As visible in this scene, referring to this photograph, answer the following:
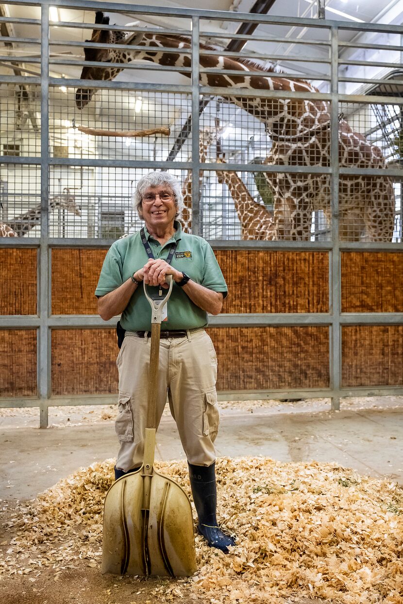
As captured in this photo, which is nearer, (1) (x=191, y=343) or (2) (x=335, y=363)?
(1) (x=191, y=343)

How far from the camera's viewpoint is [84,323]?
15.4 feet

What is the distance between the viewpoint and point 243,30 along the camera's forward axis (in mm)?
9281

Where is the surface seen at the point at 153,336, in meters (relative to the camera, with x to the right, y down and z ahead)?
(-0.20, 0.15, 2.13)

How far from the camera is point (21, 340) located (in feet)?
15.3

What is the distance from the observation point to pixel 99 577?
215 centimetres

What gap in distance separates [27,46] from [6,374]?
10.0 m

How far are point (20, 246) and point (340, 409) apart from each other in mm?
3621

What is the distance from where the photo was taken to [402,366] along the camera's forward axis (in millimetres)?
5309

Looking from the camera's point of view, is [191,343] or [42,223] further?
[42,223]

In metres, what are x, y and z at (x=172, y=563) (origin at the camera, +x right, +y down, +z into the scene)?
(-0.12, 1.08, 2.09)

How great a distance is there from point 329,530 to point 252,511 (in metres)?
0.45

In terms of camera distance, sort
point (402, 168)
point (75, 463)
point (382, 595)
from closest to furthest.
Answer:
point (382, 595) < point (75, 463) < point (402, 168)

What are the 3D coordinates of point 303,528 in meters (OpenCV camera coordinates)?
(0.49, 1.08, 2.42)

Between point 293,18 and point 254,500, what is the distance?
15.2ft

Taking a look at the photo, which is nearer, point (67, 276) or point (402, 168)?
point (67, 276)

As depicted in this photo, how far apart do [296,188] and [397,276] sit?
151cm

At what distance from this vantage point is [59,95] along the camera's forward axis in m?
12.2

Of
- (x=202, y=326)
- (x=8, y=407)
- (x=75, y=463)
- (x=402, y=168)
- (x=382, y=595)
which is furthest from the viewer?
(x=402, y=168)

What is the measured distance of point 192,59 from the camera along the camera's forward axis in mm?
4930

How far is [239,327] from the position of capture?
5.00 m

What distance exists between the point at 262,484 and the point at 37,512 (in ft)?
4.25

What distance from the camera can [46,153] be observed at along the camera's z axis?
4.68m
